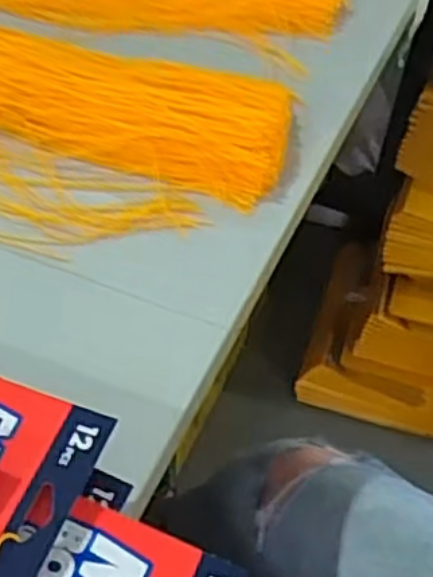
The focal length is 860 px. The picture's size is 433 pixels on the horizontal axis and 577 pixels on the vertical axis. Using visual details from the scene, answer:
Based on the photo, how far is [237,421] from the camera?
4.285 ft

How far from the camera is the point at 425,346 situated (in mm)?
1142

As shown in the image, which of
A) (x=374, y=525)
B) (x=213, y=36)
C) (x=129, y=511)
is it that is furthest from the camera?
(x=213, y=36)

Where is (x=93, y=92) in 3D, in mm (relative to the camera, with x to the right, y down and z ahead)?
(-79, -123, 569)

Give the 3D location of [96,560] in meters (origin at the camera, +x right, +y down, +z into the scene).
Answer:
(-0.052, 0.116, 0.354)

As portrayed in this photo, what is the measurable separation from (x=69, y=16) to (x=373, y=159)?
82.4 cm

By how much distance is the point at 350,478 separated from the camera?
56.7cm

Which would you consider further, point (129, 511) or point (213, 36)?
point (213, 36)

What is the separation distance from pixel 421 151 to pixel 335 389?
37.7 cm

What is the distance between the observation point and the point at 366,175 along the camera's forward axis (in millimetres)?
1410

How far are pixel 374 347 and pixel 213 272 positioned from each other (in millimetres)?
708

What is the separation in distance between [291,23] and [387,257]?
1.635 ft

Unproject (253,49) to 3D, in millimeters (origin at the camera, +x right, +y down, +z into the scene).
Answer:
(26, -169, 649)

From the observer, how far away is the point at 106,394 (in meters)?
0.446

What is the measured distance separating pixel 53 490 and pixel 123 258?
17.7 cm

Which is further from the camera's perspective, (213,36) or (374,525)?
(213,36)

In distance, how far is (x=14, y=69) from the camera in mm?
575

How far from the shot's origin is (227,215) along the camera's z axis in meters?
0.537

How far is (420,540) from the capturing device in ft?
1.679

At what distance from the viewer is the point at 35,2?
670 millimetres

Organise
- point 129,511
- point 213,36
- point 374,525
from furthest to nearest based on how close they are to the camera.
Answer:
point 213,36 > point 374,525 > point 129,511

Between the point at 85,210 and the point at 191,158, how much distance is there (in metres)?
0.074
